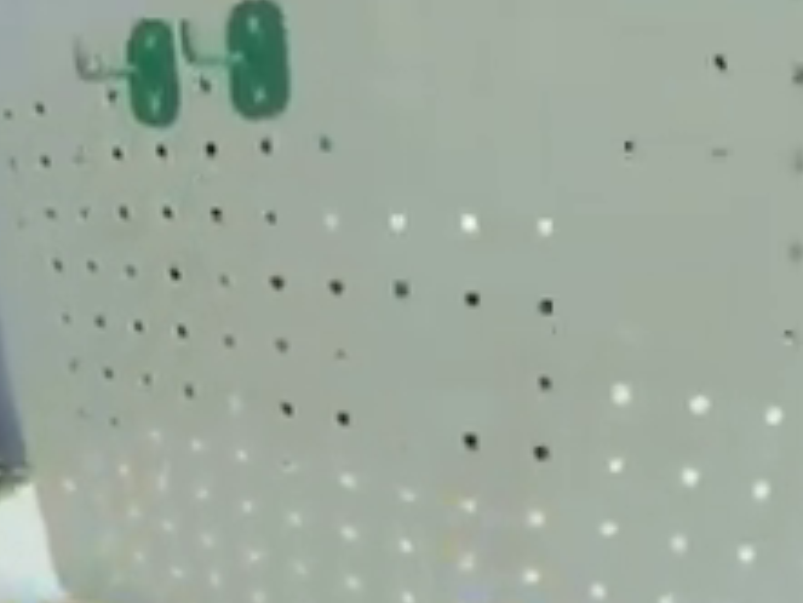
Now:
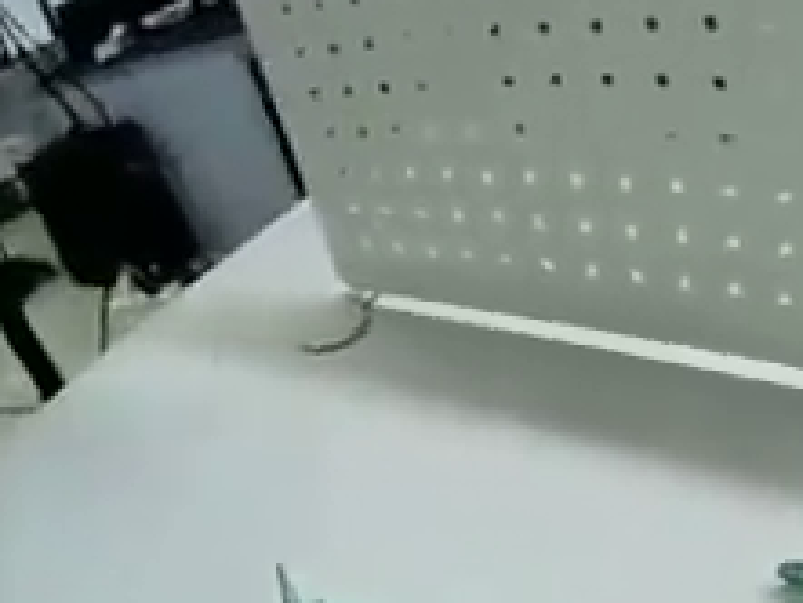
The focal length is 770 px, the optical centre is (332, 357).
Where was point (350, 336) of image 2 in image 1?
out of view
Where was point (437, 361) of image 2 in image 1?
out of view
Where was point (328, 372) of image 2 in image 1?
out of view
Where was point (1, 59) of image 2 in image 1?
out of view
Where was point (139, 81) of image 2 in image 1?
out of view
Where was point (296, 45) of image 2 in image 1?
[37, 349]
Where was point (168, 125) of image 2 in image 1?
out of view
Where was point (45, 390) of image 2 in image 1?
out of view
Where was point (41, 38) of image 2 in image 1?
out of view
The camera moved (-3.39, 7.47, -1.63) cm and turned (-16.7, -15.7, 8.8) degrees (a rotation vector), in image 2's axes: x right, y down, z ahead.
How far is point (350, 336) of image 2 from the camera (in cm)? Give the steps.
Match in image 1: out of view, so can't triangulate
Depth by eye ≈ 49.5 cm
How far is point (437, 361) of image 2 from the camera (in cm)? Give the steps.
Match in image 1: out of view, so can't triangulate
Depth by eye ≈ 44.4 cm
